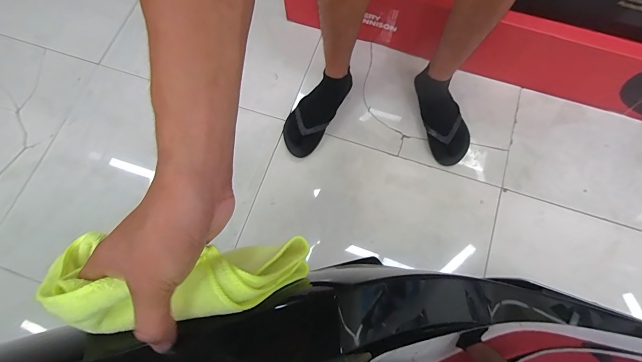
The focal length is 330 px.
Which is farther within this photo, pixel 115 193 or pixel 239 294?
pixel 115 193

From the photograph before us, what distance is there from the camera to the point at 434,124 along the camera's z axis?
34.47 inches

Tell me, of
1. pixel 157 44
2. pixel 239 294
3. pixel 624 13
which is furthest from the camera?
pixel 624 13

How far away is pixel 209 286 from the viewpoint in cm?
24.8

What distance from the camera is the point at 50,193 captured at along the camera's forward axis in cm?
86.4

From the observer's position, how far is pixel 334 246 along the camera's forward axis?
2.640 feet

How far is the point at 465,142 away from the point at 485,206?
17.9 centimetres

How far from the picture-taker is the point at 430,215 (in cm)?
82.1

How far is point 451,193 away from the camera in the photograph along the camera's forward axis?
0.84 metres

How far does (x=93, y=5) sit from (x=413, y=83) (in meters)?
1.23

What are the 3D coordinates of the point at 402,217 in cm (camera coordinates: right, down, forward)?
(20.6, 9.3, 82.2)

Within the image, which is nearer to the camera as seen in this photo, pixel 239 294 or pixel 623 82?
pixel 239 294

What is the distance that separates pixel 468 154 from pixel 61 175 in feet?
3.61

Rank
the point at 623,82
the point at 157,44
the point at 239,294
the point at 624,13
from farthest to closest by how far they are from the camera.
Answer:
the point at 623,82 > the point at 624,13 > the point at 239,294 > the point at 157,44

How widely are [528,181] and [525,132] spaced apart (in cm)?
13.7

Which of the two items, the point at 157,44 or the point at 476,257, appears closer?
the point at 157,44

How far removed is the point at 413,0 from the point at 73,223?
1.01m

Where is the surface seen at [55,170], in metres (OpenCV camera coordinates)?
(-0.724, -0.030, 0.890)

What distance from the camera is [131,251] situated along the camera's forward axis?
208 millimetres

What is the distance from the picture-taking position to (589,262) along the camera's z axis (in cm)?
78.8

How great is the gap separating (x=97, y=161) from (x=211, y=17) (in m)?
0.89

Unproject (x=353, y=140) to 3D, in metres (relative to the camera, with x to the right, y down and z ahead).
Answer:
(0.089, -0.112, 0.905)

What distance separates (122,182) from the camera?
891mm
